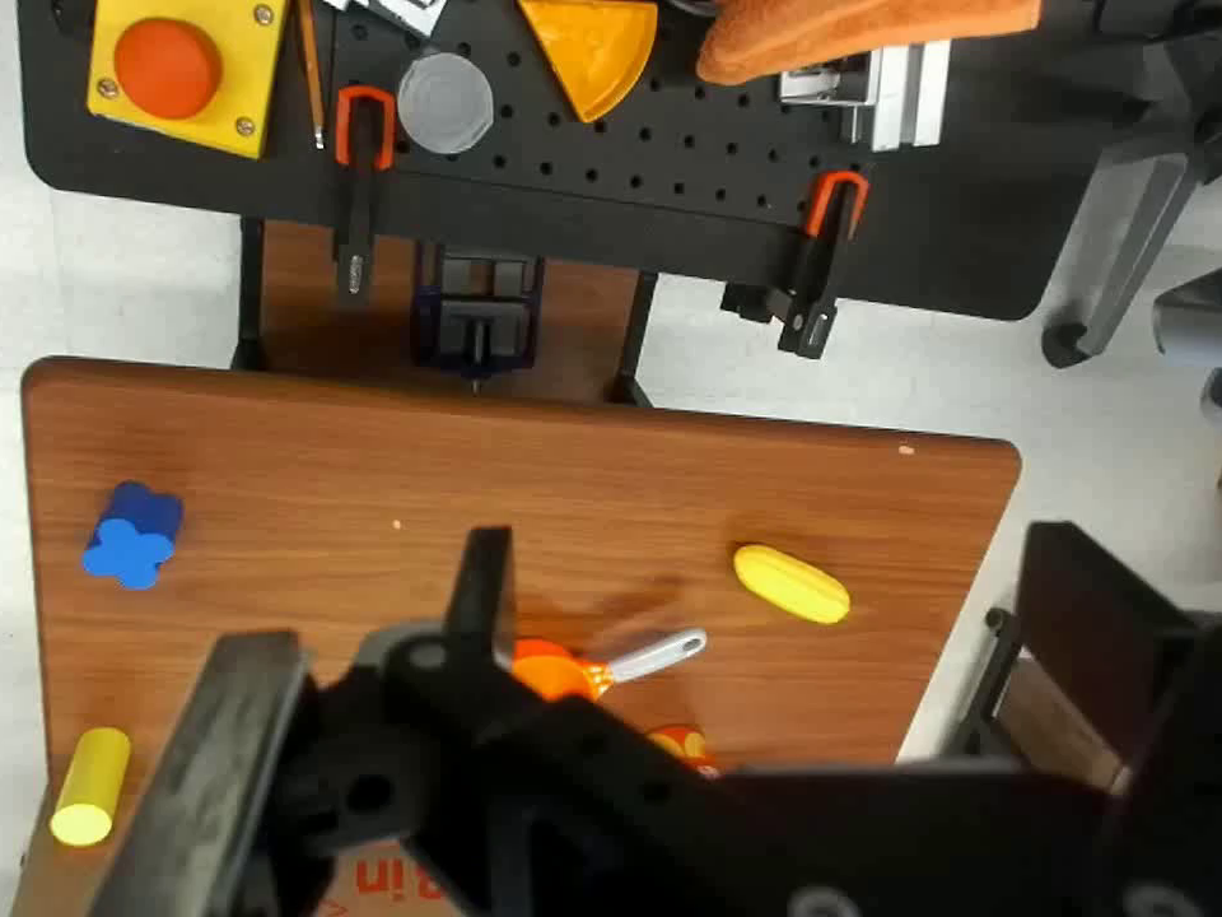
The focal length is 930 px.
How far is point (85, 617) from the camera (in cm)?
52.4
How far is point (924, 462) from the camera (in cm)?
59.6
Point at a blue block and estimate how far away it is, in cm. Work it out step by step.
Position in the image: (136, 530)
Edges: (117, 577), (155, 493)
Apparent size = √((155 − 117)² + (577 − 493)²) = 92 px
True size ≈ 4.6 cm
Distance = focal length × true size ÷ apparent size = 930 × 4.6 ÷ 92 = 46.5 cm
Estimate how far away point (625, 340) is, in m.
1.141
